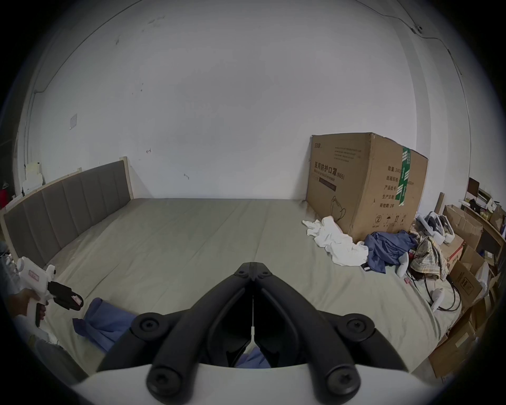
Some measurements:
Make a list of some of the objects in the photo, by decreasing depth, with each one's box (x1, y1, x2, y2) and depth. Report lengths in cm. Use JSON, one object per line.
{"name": "white cloth", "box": [302, 216, 368, 266], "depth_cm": 61.1}
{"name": "large cardboard box", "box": [306, 133, 428, 243], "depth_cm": 46.8}

